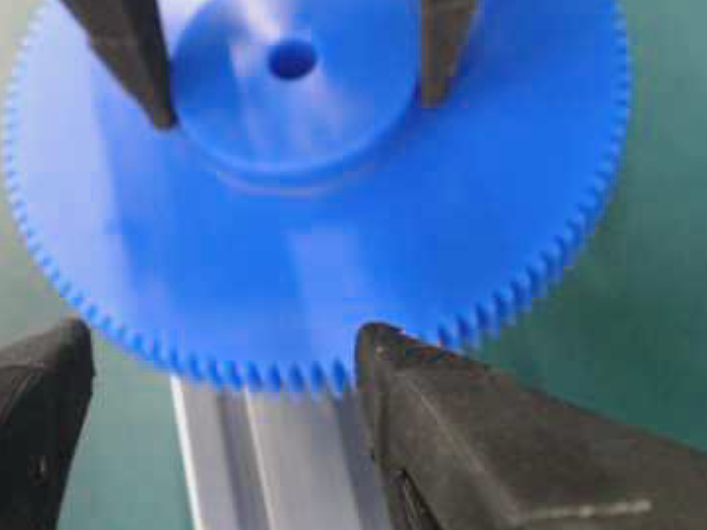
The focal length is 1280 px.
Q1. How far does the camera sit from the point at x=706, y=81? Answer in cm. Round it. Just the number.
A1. 43

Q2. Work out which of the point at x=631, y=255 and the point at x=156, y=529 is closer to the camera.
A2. point at x=156, y=529

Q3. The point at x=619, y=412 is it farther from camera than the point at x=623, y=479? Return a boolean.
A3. true

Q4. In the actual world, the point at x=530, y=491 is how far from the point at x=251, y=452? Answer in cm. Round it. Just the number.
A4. 25

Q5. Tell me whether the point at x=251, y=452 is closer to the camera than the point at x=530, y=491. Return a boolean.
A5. false

